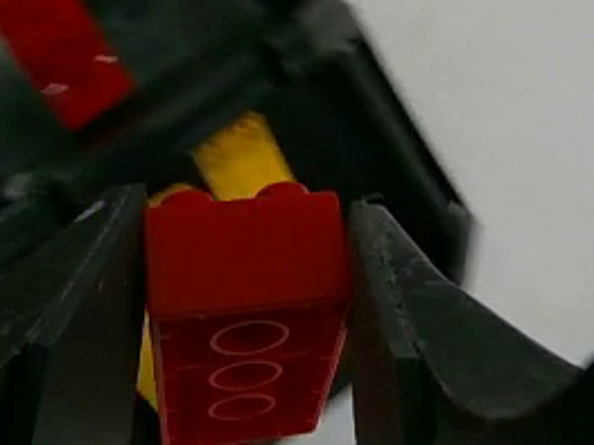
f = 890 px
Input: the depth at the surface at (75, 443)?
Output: 9.7 centimetres
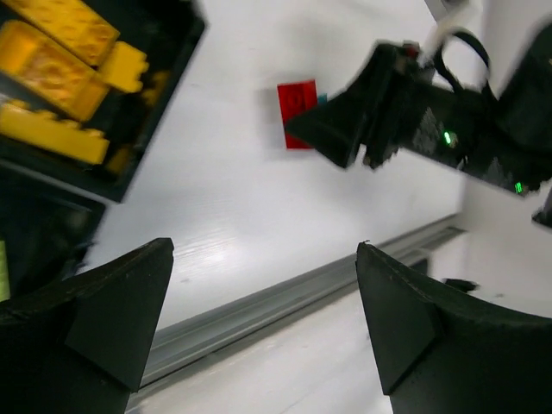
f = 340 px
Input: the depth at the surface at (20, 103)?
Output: 21.4 centimetres
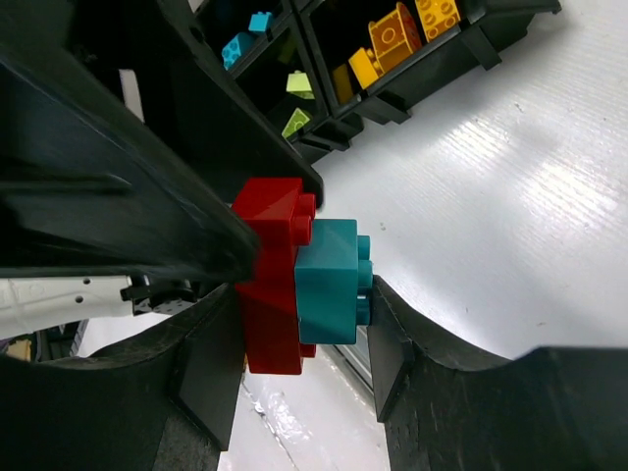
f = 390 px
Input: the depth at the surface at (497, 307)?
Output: 32.4 centimetres
